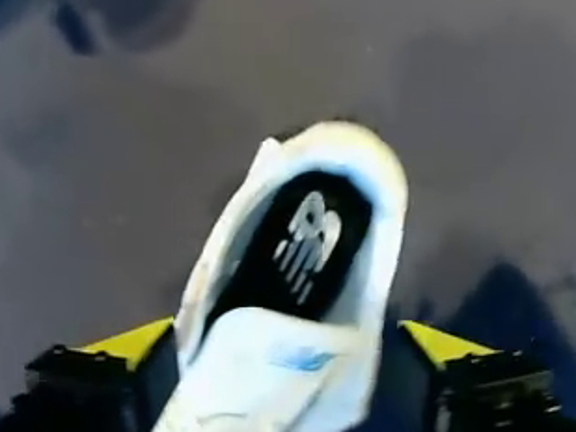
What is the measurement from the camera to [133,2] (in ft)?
0.84

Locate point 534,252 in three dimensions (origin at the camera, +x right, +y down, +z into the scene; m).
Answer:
(0.200, 0.034, 0.274)

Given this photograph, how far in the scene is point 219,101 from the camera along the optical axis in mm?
261

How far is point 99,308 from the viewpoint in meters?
0.26

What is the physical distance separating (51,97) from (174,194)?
0.426 feet

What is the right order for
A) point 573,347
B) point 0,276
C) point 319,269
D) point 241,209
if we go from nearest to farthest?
point 241,209
point 319,269
point 0,276
point 573,347

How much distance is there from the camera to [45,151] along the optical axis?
0.25m

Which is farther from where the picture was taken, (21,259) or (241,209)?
(21,259)

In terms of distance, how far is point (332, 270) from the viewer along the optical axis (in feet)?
0.72

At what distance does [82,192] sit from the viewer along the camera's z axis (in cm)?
25.5

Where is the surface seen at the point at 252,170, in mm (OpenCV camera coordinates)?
(-24, -31, 262)

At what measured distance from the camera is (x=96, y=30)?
256mm

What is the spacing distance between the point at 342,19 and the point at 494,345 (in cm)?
28.3

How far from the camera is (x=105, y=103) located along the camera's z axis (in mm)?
256

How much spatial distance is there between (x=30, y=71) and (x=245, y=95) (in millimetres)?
183

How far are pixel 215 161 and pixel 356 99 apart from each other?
0.355 feet

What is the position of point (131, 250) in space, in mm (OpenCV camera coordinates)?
(-108, 25, 257)

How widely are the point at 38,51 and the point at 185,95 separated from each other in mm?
142

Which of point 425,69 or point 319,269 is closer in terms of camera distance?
point 319,269

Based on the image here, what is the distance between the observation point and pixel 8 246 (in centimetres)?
25.1

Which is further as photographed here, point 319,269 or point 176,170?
point 176,170

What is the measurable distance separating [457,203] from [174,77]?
0.23 m

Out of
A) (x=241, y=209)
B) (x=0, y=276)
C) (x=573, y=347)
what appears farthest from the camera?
(x=573, y=347)
